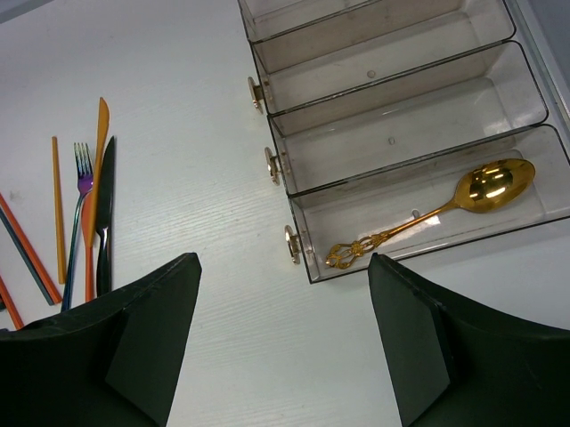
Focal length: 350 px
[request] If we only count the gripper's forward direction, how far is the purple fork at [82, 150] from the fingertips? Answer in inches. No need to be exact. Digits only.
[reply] 10
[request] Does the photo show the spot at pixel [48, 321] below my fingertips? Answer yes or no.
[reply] yes
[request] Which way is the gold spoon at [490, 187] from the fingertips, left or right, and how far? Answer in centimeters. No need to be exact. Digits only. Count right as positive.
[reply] +18
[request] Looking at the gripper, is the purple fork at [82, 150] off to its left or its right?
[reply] left
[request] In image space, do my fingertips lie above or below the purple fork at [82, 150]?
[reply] below
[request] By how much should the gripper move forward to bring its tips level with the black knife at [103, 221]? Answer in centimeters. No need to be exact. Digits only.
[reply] 18
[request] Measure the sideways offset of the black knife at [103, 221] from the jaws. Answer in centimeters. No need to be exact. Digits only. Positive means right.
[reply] -21
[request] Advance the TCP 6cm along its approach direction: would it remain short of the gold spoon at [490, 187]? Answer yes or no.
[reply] yes
